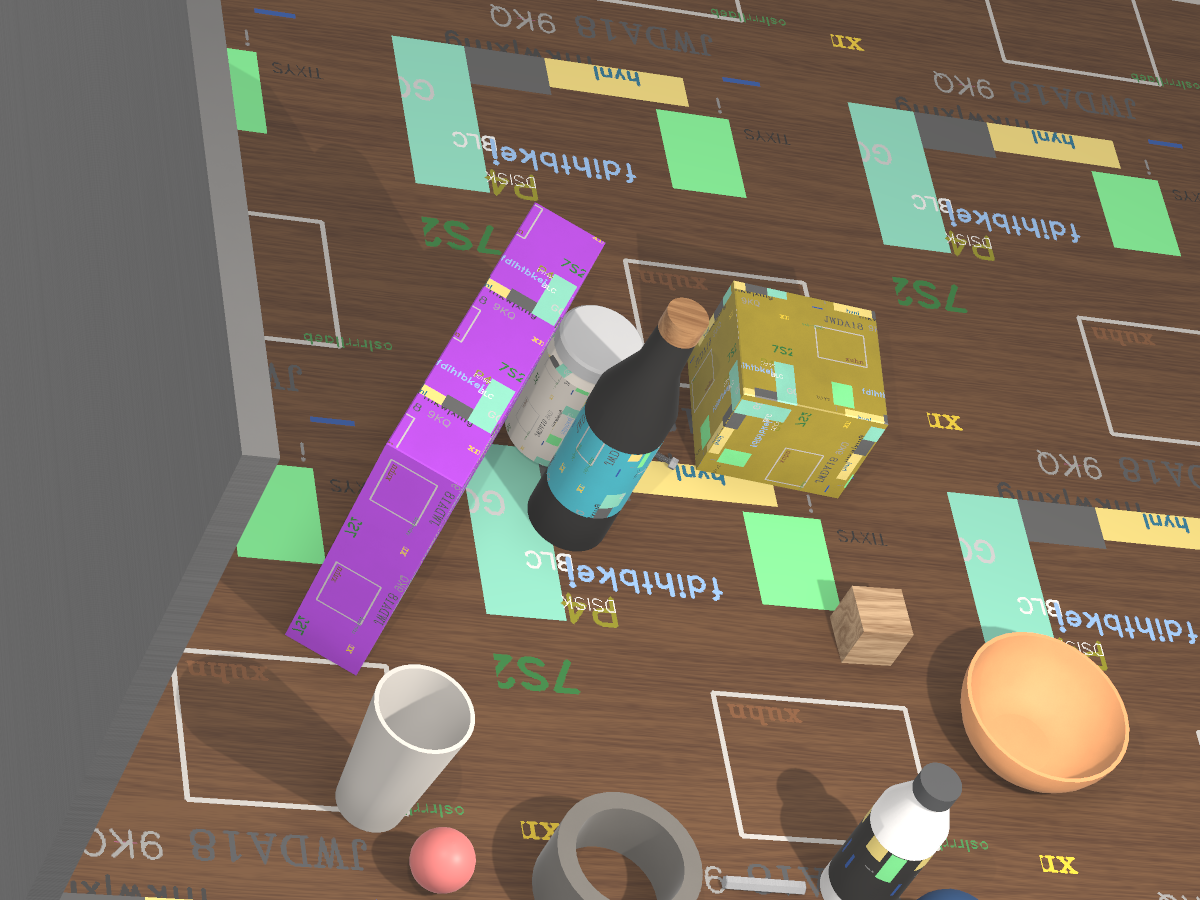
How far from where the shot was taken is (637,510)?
276.2cm

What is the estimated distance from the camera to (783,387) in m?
2.758

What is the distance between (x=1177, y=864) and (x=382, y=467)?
69.0 cm

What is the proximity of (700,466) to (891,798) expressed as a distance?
14.23 inches

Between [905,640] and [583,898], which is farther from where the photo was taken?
[905,640]

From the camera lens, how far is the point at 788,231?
2997mm

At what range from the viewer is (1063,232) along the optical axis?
311.4cm

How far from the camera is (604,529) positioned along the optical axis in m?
2.709

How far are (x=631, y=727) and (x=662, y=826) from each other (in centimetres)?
12.1

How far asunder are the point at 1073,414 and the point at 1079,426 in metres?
0.012

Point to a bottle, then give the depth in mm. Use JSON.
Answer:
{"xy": [894, 838], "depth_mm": 2535}

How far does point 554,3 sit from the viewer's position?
3.058m

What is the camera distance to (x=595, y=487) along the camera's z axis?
2661mm

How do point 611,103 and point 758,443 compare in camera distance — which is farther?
point 611,103

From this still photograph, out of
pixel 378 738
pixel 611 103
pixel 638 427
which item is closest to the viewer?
pixel 378 738

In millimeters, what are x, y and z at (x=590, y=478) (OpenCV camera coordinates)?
(-7, 20, 2657)

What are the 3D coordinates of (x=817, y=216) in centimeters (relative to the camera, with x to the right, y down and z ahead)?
(17.0, -18.3, 301.9)

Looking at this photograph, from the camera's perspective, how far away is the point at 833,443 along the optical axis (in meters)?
2.789
